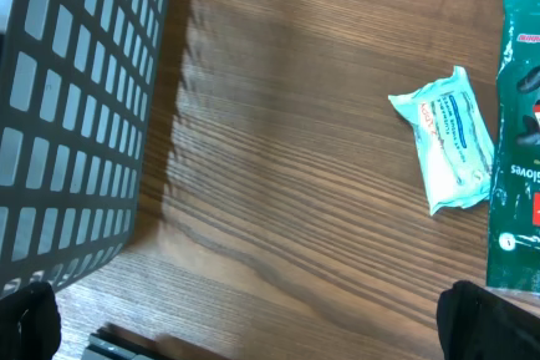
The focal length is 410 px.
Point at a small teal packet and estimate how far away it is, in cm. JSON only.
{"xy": [441, 111], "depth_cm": 36.2}
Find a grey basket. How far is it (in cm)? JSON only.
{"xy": [31, 142], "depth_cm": 20.0}
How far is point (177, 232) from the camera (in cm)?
41.1
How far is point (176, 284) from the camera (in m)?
0.40
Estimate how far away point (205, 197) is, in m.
0.41
